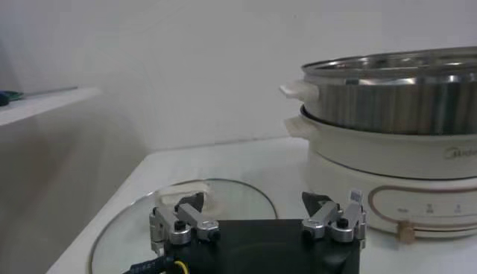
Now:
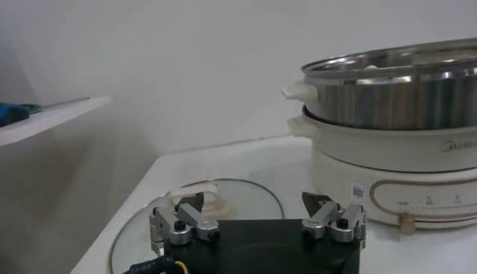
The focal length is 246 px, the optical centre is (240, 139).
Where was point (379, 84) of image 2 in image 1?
[382, 85]
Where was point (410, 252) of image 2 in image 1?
[408, 262]
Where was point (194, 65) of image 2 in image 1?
[189, 60]
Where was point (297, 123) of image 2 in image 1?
[295, 123]
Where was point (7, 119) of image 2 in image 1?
out of view
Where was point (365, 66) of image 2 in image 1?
[367, 68]
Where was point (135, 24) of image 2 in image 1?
[130, 14]
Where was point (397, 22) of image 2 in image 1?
[396, 29]
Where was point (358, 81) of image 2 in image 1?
[360, 81]
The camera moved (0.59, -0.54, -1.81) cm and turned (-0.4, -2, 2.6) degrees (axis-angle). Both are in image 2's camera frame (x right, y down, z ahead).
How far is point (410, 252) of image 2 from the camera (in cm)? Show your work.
In image 1: (408, 262)
Lens distortion: small
Corrected for the turn = (408, 262) rotated by (0.4, 2, -2.6) degrees = (426, 255)
Parallax in x = 426 - 410 = 16 px
Pixels from centre = 426 - 240 = 186 px
Depth = (focal length · move right - pixels from centre · move ahead) / parallax = (246 · 0.59 - 186 · (-1.81)) / 16 = (145.14 - (-336.66)) / 16 = 481.8 / 16 = 30.1 cm
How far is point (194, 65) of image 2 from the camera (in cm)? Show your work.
In image 1: (189, 60)
Lens distortion: small
Corrected for the turn = (189, 60) rotated by (0.4, 2, -2.6) degrees = (194, 61)
Parallax in y = 61 - 65 = -4 px, too small to triangulate
Depth ≈ 67.9 cm
